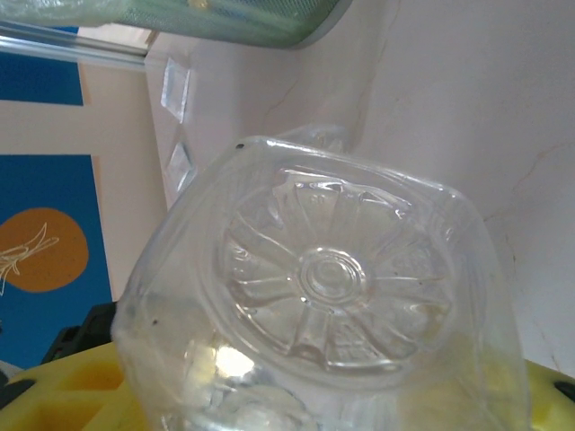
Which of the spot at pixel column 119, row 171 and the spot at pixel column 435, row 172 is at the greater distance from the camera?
The spot at pixel column 119, row 171.
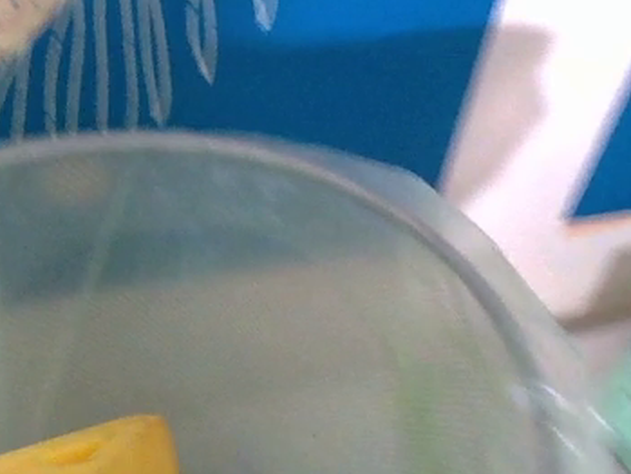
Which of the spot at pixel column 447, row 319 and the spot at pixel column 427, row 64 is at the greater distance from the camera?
The spot at pixel column 427, row 64.
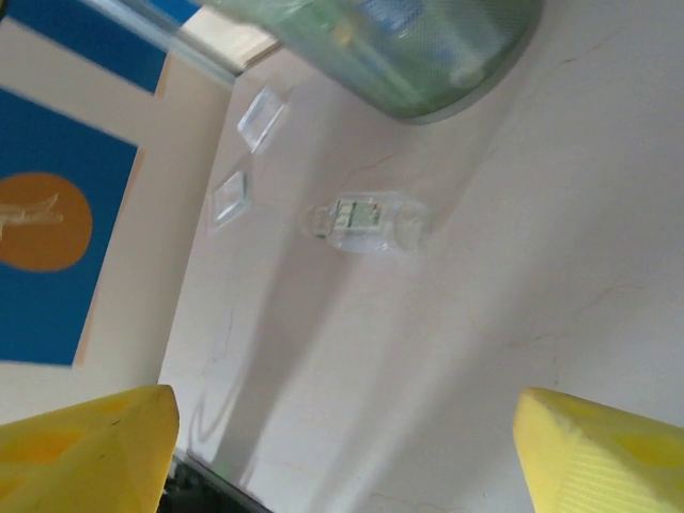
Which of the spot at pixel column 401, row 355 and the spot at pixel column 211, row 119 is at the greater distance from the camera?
The spot at pixel column 211, row 119.
